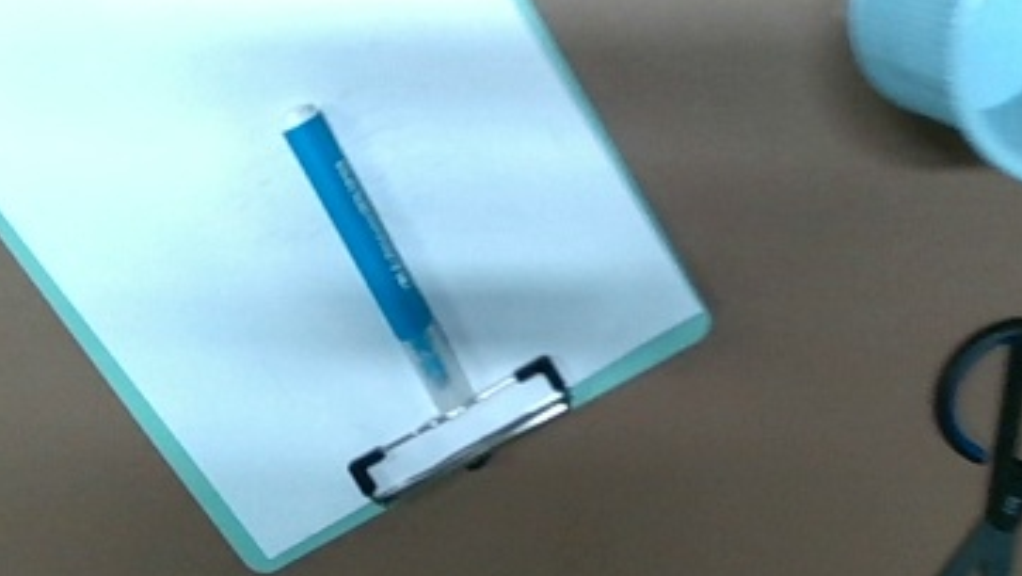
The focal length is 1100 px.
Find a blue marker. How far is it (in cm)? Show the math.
Location: (343, 199)
Edges: (297, 113), (460, 407)
Apparent size = √((460 − 297)² + (407 − 113)²) = 336 px
Actual size ≈ 13.4 cm
Distance from the camera = focal length × actual size ÷ apparent size = 1100 × 13.4 ÷ 336 = 43.9 cm
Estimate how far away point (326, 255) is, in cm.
42.7
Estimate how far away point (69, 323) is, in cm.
43.5
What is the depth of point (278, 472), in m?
0.454
